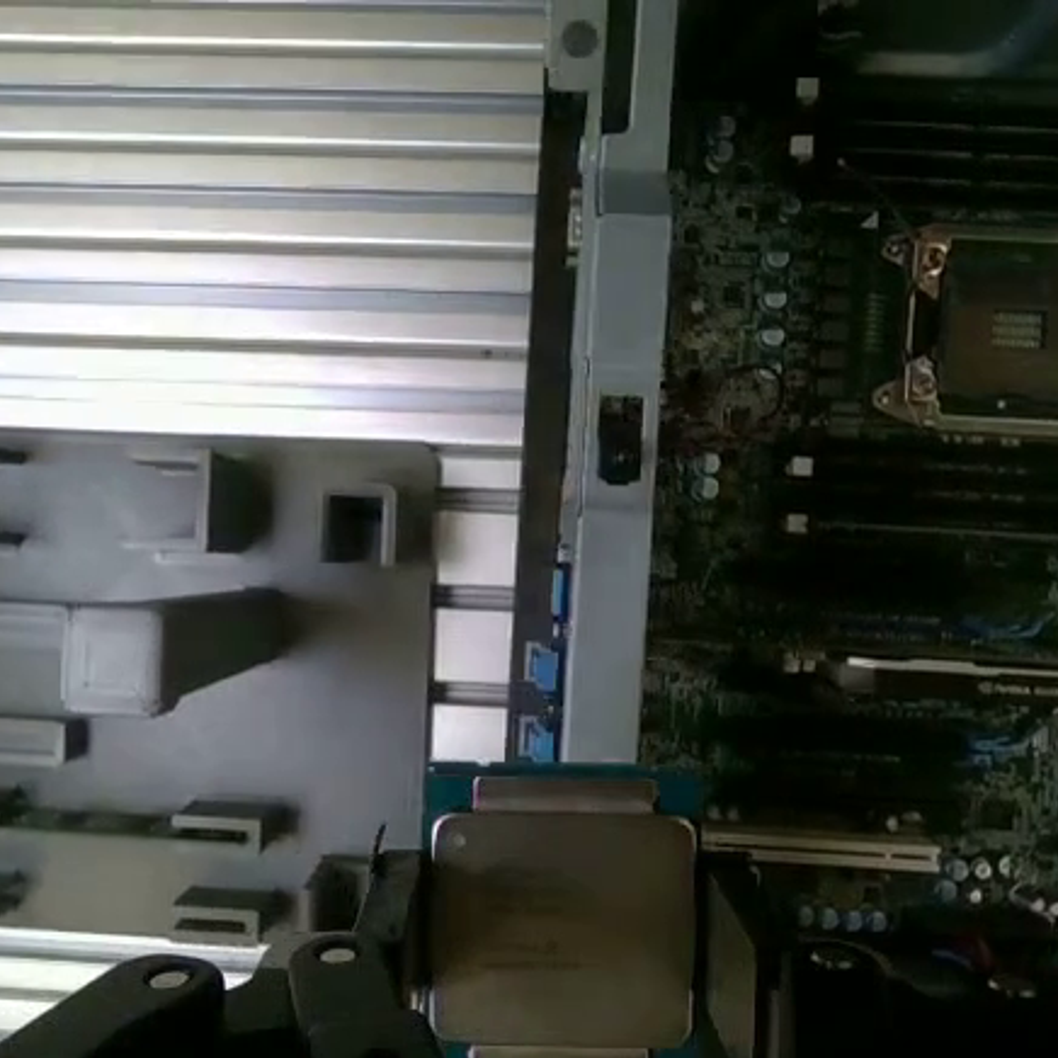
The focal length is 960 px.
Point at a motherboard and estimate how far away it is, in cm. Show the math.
Pixel: (957, 612)
Edges: (949, 916), (973, 113)
Span in the image = √((973 - 949)² + (916 - 113)²) = 803 px
Real span ≈ 30.2 cm
Depth = focal length · real span / span in the image = 960 · 30.2 / 803 = 36.1 cm
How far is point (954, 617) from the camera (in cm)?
36.1
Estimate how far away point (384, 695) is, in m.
0.389
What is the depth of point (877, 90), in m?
0.353
